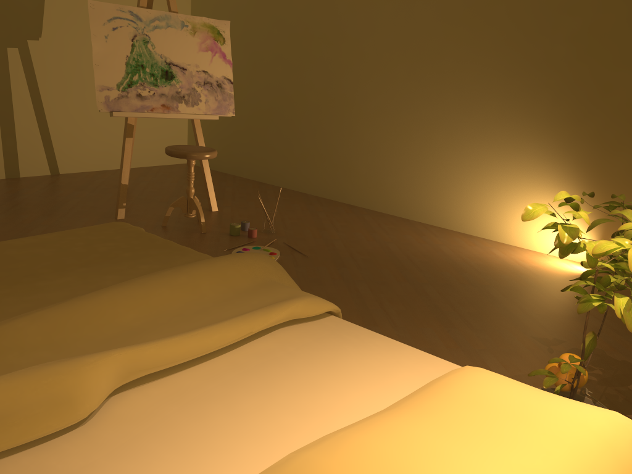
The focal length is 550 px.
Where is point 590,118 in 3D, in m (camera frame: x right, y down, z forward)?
(1.86, -0.80, 3.71)

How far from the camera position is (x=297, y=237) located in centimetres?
386

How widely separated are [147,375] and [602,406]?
1.29 metres

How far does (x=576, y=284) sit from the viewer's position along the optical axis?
4.41 ft

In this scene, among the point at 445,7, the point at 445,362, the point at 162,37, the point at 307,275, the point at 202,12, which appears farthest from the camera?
the point at 202,12

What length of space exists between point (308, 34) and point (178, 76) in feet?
4.97

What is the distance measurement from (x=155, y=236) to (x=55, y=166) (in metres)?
3.43

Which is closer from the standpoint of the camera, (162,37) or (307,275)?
(307,275)

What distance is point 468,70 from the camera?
416cm

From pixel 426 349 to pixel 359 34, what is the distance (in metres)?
3.17

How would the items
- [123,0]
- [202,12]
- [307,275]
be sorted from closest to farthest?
[307,275] < [123,0] < [202,12]

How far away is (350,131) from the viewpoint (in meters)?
4.88

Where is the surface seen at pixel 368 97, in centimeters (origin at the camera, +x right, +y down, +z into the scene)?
(45, -120, 471)

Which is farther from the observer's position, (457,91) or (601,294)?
(457,91)

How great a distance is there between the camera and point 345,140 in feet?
16.2

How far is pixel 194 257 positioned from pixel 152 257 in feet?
0.48

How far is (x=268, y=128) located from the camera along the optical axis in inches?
215

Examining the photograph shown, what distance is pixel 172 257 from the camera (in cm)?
198

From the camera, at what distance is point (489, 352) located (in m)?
2.42

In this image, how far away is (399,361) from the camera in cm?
147

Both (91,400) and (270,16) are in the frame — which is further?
(270,16)

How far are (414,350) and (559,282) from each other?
7.41 feet

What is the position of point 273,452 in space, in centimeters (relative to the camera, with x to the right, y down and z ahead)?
(-8, 42, 108)
